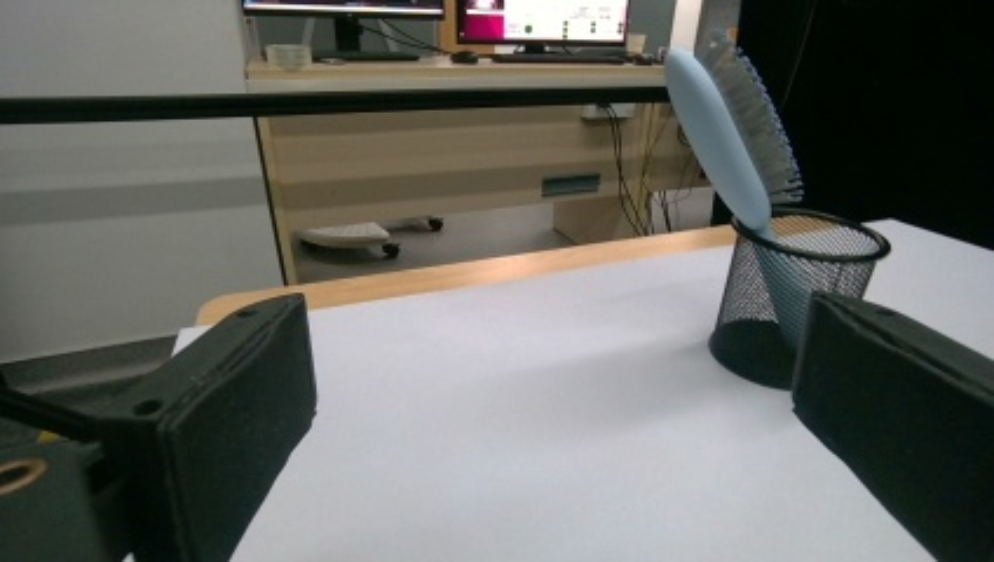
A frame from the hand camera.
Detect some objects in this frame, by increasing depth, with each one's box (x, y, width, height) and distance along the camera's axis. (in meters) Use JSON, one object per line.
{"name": "light blue hairbrush", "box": [666, 35, 143, 312], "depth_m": 0.270}
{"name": "black mesh pen holder", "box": [708, 208, 183, 181], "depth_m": 0.310}
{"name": "wooden desk", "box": [234, 220, 760, 342], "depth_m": 0.314}
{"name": "wooden desk", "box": [197, 227, 539, 98], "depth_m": 0.536}
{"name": "wooden desk", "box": [246, 59, 455, 224], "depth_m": 1.369}

